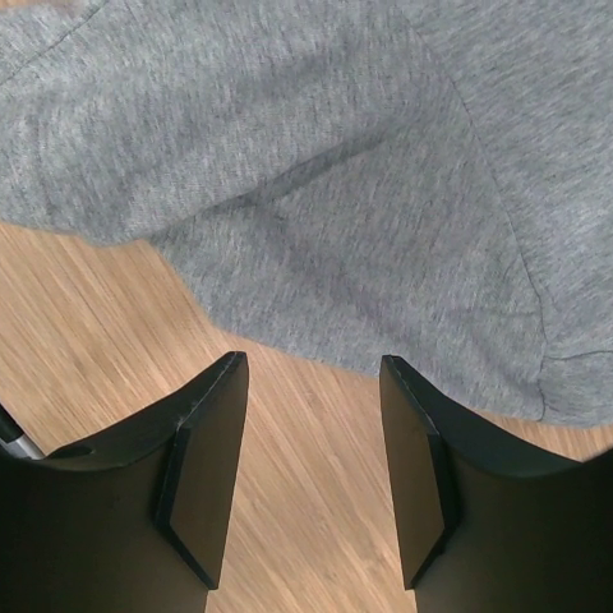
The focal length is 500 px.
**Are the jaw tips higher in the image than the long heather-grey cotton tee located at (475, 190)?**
No.

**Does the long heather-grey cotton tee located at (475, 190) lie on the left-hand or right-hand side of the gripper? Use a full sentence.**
Relative to the gripper, the long heather-grey cotton tee located at (475, 190) is on the right.

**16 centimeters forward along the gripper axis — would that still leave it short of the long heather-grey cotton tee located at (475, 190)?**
no

